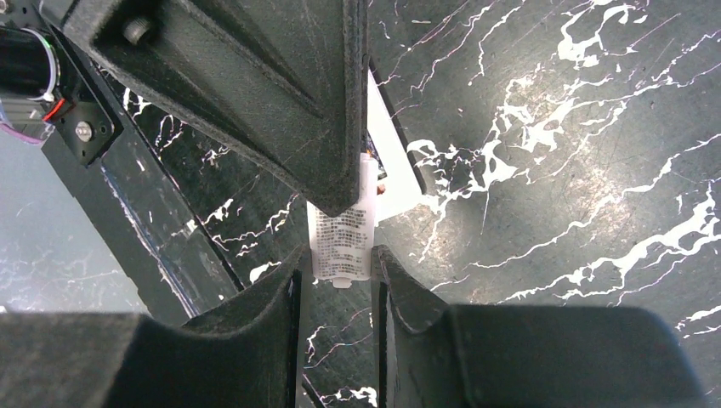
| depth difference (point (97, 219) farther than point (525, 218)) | 14 cm |
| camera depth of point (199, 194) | 34 cm |
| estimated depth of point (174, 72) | 9 cm |
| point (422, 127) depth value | 26 cm |
